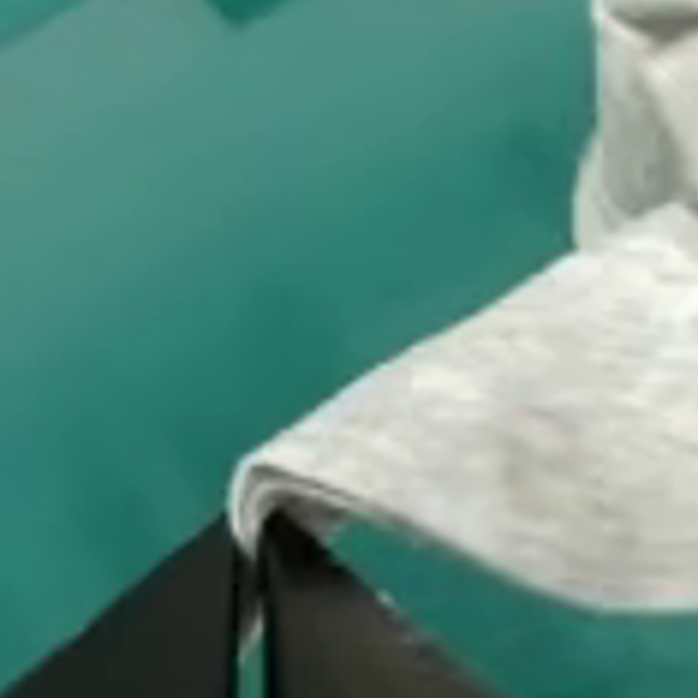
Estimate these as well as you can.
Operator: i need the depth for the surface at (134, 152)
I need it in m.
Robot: 0.710 m
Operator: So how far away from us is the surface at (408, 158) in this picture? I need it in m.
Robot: 0.703 m
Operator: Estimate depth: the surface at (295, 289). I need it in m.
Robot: 0.672 m
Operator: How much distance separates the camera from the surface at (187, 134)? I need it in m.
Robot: 0.714 m
